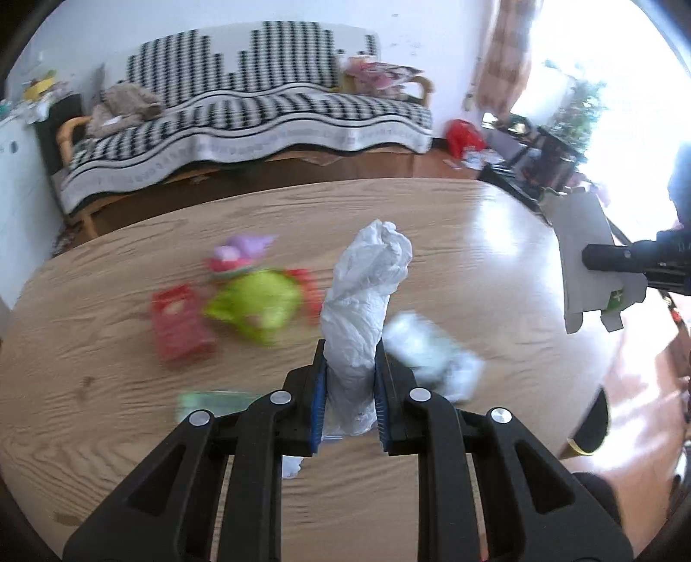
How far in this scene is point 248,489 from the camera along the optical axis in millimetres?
41

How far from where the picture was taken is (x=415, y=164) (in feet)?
4.24

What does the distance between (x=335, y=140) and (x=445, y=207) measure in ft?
2.20

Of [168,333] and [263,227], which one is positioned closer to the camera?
[168,333]

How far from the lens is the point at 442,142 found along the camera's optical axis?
207.1cm

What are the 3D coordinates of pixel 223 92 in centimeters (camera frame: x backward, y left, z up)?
(-95.5, 60.0, 92.1)

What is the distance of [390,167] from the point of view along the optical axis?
1.61 m

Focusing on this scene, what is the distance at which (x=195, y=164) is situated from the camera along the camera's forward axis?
0.75m

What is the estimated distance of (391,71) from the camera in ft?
3.21

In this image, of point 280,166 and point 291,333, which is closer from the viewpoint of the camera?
point 291,333

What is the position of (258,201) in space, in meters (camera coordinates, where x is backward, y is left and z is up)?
(-0.398, 0.142, 0.127)

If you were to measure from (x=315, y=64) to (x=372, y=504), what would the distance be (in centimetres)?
164.0

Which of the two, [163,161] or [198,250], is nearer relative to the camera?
[198,250]

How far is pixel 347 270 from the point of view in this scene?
0.10 meters

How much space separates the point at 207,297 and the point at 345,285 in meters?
0.23

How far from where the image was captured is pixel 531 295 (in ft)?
1.09

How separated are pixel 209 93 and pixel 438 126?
185.2cm
